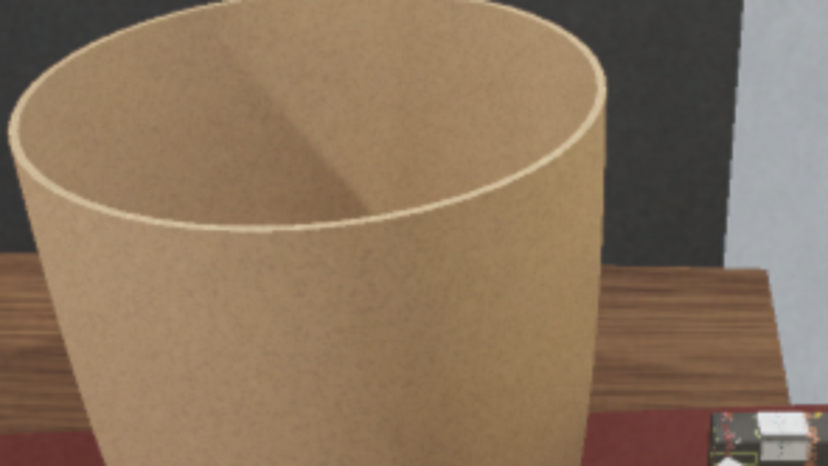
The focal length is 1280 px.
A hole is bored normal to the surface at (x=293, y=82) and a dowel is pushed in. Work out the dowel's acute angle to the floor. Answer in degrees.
1 deg

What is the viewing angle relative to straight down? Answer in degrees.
60 deg

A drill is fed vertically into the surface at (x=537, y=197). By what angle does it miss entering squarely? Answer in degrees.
90 deg

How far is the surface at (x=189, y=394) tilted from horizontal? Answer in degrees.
88 deg

